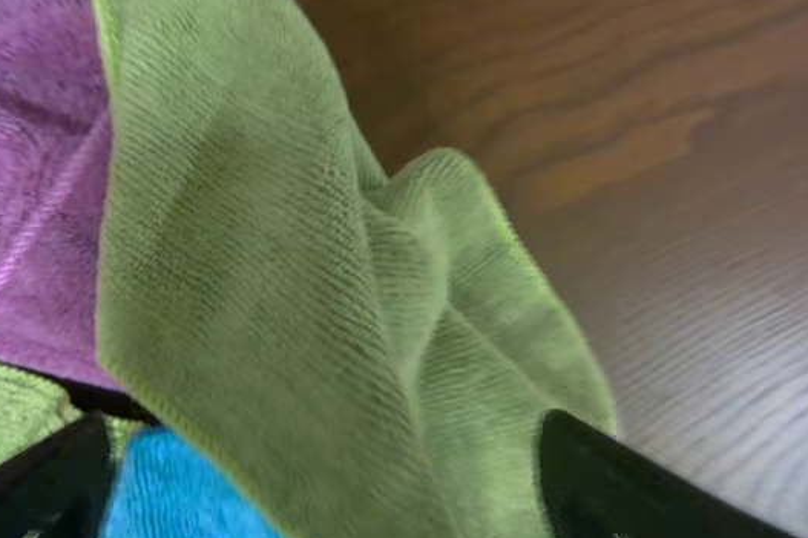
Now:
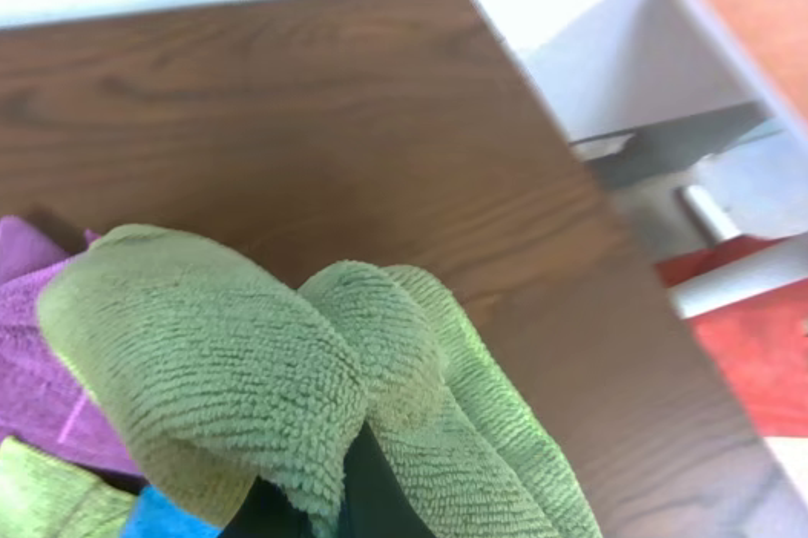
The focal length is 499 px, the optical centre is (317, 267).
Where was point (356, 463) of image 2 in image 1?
on the gripper
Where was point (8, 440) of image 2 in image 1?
out of view
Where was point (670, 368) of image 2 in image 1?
out of view
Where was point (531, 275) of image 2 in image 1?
[767, 75]
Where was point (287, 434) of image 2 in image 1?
moved
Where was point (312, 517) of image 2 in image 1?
on the gripper
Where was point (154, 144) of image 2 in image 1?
out of view
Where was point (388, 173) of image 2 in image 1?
out of view
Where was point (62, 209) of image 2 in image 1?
out of view
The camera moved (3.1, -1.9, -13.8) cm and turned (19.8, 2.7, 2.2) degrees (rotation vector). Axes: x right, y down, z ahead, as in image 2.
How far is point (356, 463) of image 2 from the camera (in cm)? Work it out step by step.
In image 1: it moves with the camera, so can't triangulate
Estimated depth ~ 7.2 cm
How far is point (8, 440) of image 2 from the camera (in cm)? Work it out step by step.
In image 1: out of view, so can't triangulate
Estimated depth ~ 27.1 cm
